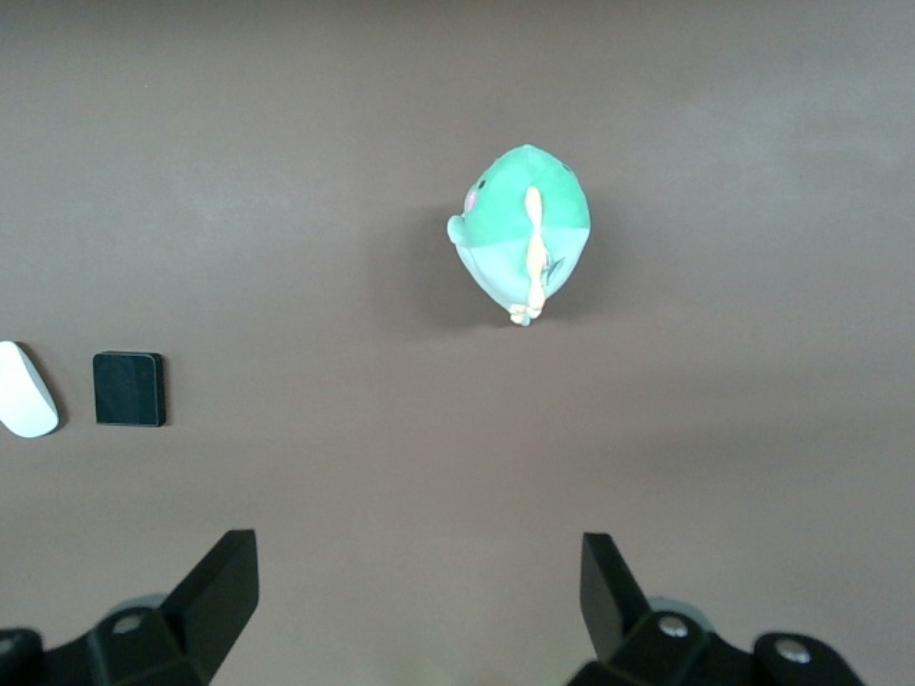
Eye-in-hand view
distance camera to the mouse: 62.8cm
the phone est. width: 7.7cm
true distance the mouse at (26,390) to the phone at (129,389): 12.4cm
